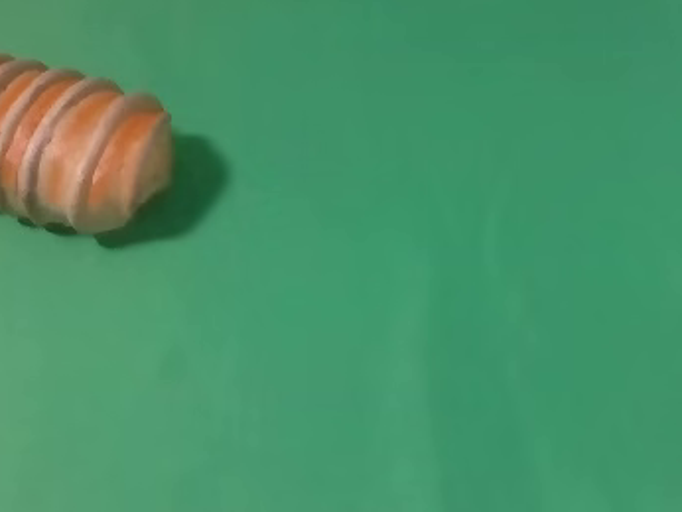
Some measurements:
Input: Less than 90 cm between the lens and pixel (290, 197)?
(A) No
(B) Yes
Output: B
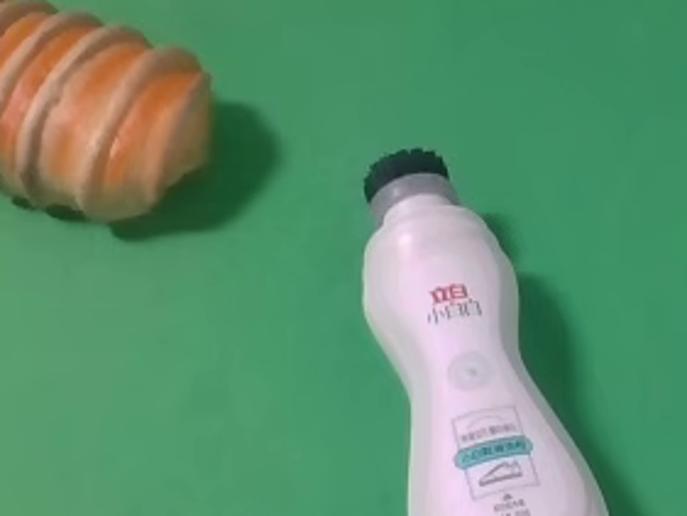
Input: Less than 30 cm between the lens and pixel (624, 258)?
(A) Yes
(B) No
Output: B
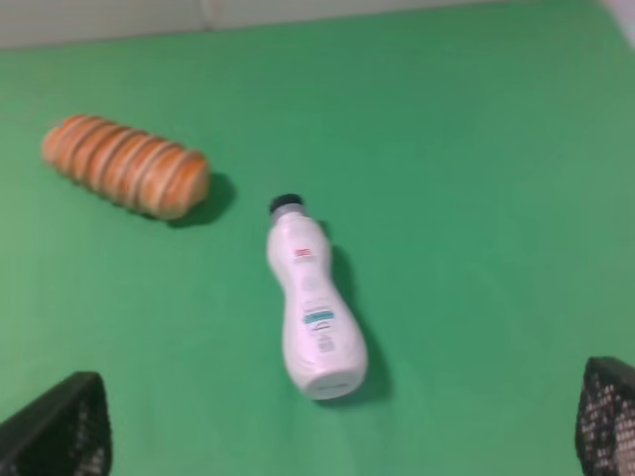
Input: Less than 30 cm between the lens and pixel (119, 396)?
(A) Yes
(B) No
Output: B
